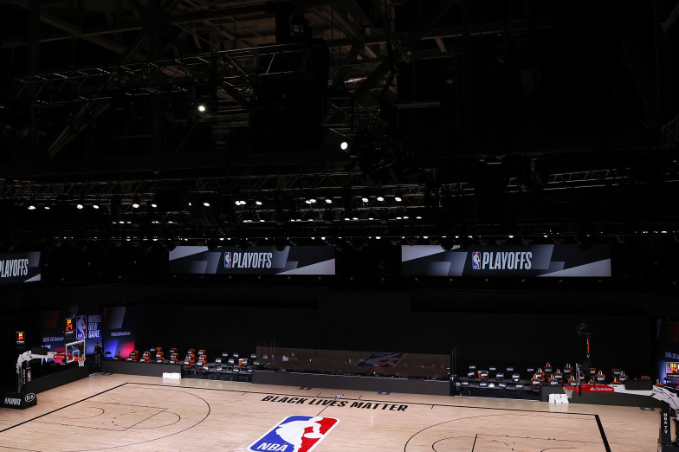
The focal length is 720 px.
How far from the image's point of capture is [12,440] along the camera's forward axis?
55.2 feet

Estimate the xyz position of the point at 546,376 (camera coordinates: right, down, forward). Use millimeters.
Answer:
(6614, 4827, 24189)

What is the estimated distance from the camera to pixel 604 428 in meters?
19.3

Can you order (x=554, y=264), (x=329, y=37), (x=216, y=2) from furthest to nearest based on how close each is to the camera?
(x=554, y=264) → (x=329, y=37) → (x=216, y=2)

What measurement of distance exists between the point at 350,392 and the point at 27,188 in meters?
11.8

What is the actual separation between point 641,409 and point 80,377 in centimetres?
1792

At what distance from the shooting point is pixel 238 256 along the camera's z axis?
1129 inches

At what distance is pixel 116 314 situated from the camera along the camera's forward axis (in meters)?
28.5

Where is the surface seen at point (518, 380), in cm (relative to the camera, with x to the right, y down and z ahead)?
(559, 485, 2354)

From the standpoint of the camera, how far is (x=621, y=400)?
2187 cm

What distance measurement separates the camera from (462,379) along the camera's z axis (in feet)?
79.3

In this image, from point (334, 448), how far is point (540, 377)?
949 cm

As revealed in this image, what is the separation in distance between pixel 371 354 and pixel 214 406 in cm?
622

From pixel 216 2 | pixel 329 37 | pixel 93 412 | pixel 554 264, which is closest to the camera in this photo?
pixel 216 2

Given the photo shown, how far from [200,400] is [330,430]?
534cm

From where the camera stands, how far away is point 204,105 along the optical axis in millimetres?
11325

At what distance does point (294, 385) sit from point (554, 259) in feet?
32.0

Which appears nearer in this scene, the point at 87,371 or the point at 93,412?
the point at 93,412

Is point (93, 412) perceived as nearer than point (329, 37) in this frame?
No

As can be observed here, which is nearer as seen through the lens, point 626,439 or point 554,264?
point 626,439

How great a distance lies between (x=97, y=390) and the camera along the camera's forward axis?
2310cm

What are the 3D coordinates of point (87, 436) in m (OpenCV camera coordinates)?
(-6.15, 5.16, 17.32)

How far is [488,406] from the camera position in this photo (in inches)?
858
